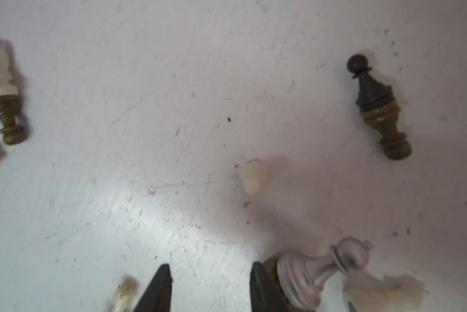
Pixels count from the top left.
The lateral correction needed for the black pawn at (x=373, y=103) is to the right.
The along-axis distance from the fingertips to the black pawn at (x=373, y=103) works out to 4.9cm.
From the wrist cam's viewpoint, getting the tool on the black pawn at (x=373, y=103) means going up.
